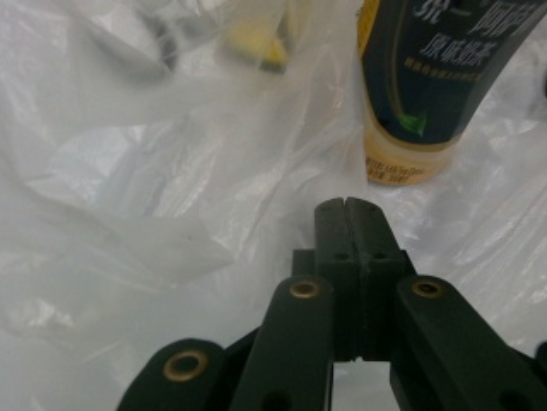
### From where this photo was taken, how far away is pixel [436, 29] (meters)? Roughly is fine. Digits only.
0.10

### Give me the range from the camera to the bottle near [435, 84]. Measure in meters. Roughly is fine. Digits only.
0.11

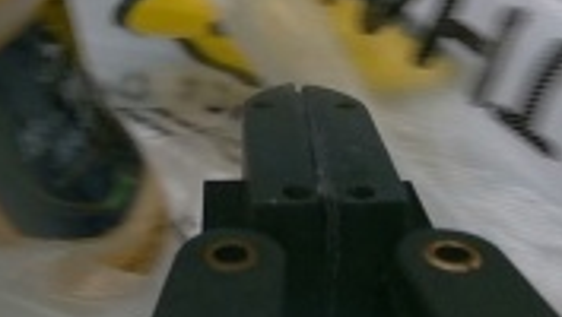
### From where this photo was taken, how far away is pixel [474, 274] (meters)? Roughly is fine. Digits only.
0.07

### Give me the range from the camera to pixel [188, 299]. Measure in meters. Roughly is fine. Digits only.
0.07

